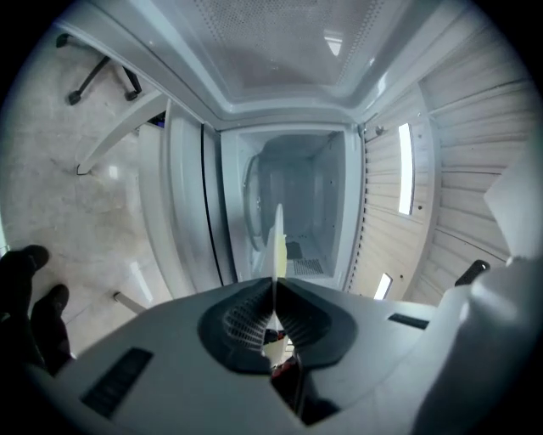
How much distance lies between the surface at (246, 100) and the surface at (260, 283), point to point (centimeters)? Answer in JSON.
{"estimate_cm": 20.2}
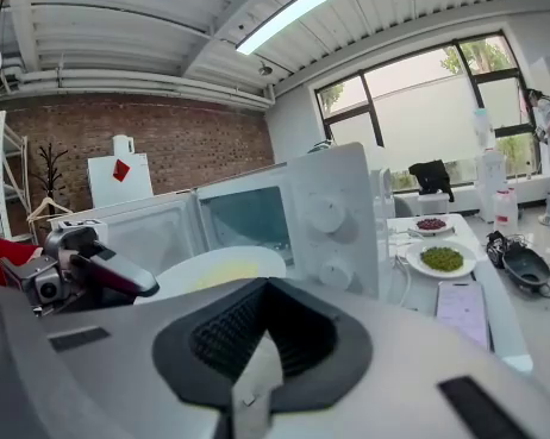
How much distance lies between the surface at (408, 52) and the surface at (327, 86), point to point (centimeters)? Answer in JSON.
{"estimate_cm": 139.0}
